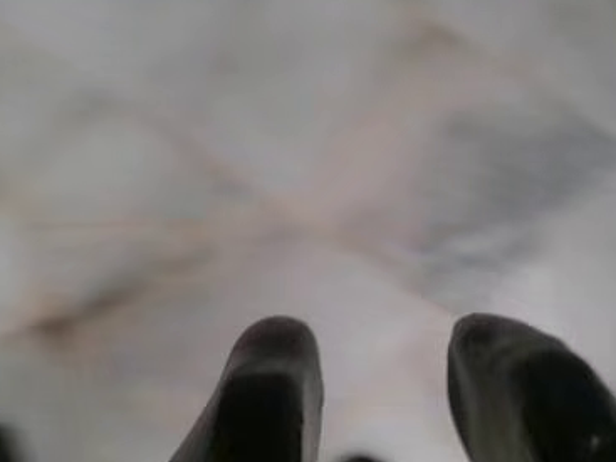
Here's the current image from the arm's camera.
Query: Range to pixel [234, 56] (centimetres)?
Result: 79.2 cm
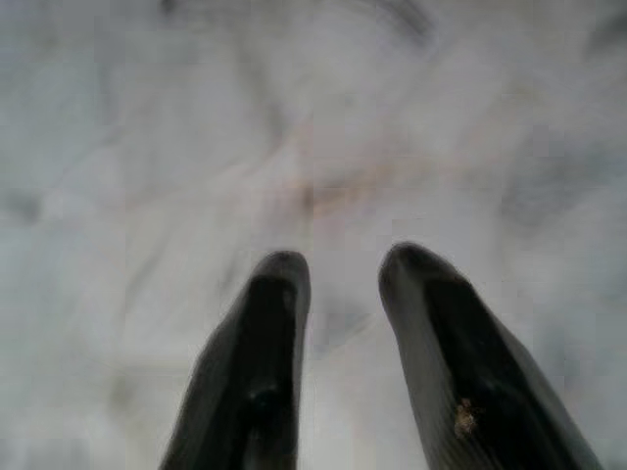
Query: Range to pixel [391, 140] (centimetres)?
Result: 82.3 cm
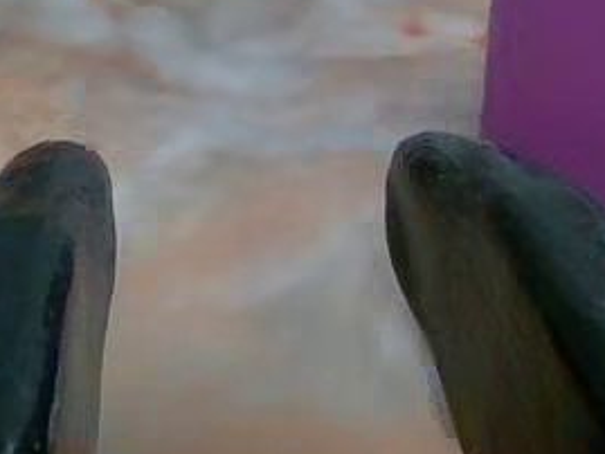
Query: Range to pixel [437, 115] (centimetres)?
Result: 24.0 cm
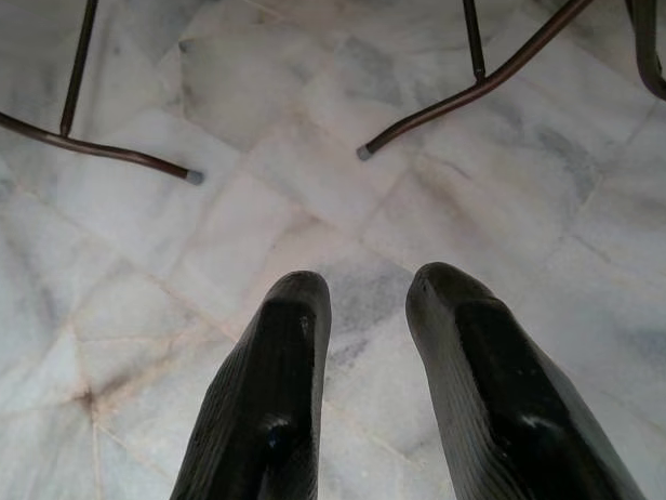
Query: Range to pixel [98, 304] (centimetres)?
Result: 81.3 cm
